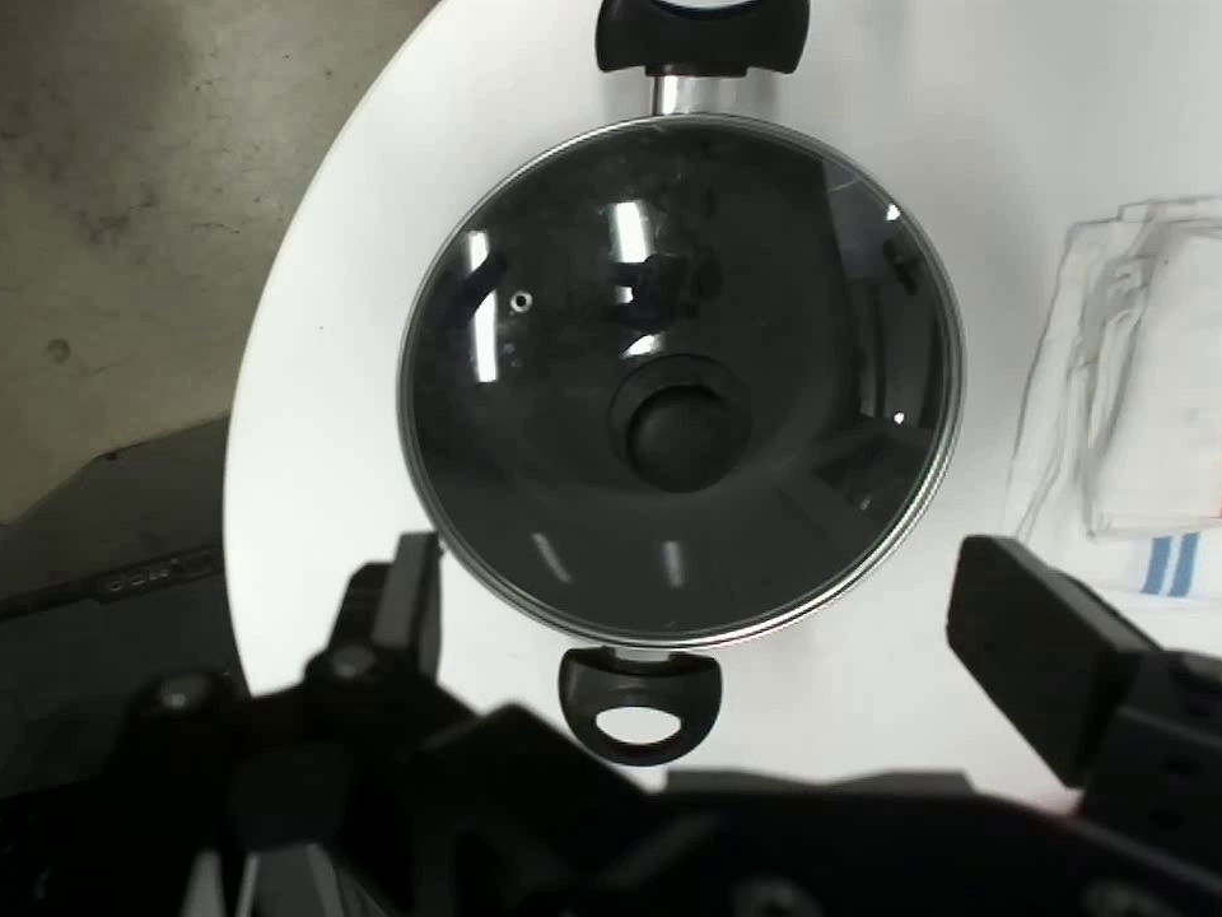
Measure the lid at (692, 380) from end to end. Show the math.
True span ≈ 24.6 cm
Edges: (400, 380), (961, 380)
Span in pixels = 961 − 400 = 561 px
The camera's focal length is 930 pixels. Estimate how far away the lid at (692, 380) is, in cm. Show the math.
Depth = focal length × true span / span in pixels = 930 × 24.6 / 561 = 40.8 cm
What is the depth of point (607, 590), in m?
0.46
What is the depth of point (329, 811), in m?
0.11
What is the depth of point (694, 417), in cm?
39.4
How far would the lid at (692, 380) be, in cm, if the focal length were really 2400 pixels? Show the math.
Depth = focal length × true span / span in pixels = 2400 × 24.6 / 561 = 105.2 cm
